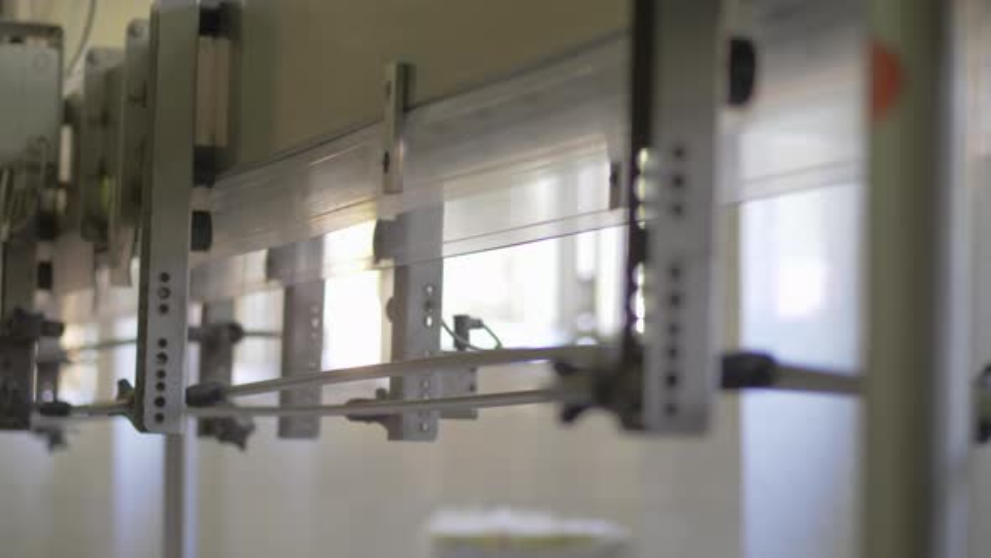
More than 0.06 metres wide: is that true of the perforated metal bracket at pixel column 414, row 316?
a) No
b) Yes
a

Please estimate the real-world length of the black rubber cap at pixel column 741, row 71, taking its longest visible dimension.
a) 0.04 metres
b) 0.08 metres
a

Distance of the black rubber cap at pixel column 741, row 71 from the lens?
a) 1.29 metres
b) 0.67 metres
a

